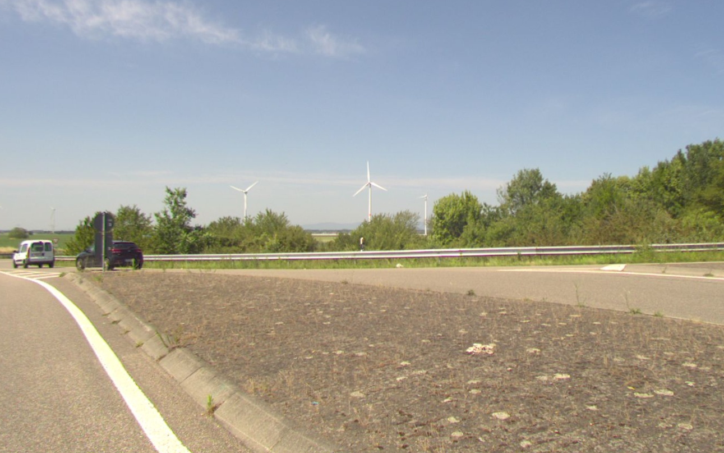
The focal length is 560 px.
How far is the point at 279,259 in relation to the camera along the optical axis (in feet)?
88.1

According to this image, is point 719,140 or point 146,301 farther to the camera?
point 719,140

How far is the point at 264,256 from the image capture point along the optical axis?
3253 centimetres

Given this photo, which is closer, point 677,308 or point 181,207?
point 677,308

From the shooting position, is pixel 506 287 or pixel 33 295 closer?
pixel 506 287

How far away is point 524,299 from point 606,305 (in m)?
1.41

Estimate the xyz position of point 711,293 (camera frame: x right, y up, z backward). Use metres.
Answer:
(6.33, -1.18, -9.70)

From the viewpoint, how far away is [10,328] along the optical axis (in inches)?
344

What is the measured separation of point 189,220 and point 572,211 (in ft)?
161

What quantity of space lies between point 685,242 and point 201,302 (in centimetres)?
2062

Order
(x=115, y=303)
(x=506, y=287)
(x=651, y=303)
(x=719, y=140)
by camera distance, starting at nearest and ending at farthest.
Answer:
(x=651, y=303) < (x=115, y=303) < (x=506, y=287) < (x=719, y=140)

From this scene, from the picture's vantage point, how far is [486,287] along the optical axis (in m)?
11.6

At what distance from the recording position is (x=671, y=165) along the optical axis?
7016 cm

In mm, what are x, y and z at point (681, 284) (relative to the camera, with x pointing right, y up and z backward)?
(6478, -1146, -10903)

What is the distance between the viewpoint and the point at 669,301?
892 centimetres

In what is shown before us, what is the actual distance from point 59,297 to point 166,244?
92.7 feet

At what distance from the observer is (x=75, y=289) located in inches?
563

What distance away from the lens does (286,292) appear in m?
10.3

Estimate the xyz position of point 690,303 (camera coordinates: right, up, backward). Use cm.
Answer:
(525, -120, -861)

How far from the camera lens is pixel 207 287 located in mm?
11981

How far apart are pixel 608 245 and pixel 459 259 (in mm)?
6514

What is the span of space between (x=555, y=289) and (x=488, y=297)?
1.92m

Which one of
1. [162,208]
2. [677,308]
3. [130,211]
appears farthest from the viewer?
[130,211]
